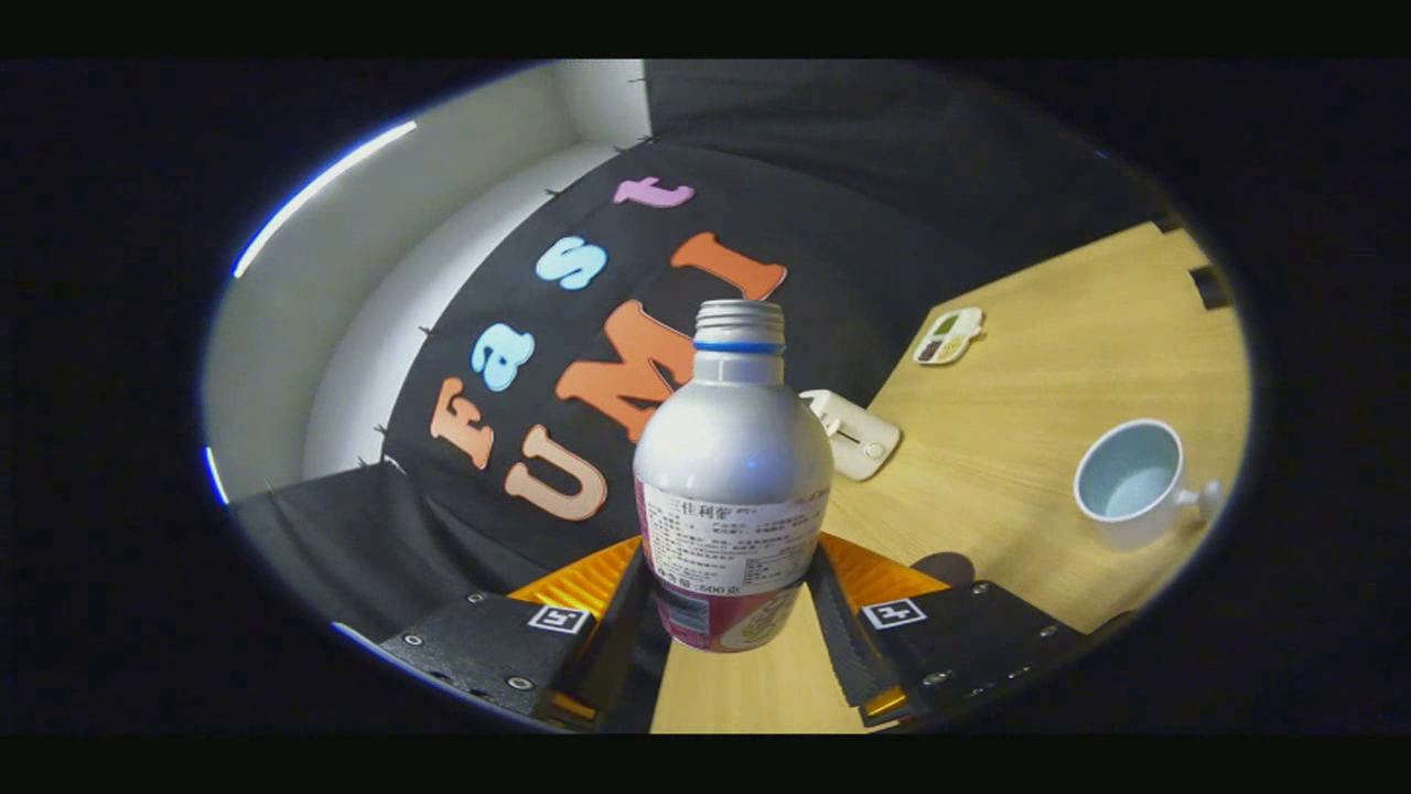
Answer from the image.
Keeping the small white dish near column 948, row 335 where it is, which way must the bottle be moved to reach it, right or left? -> Right.
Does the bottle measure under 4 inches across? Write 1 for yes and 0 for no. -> 1
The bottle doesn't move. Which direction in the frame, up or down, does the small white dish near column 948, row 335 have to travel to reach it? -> Down.
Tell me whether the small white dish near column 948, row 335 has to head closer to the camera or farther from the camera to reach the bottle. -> Closer.
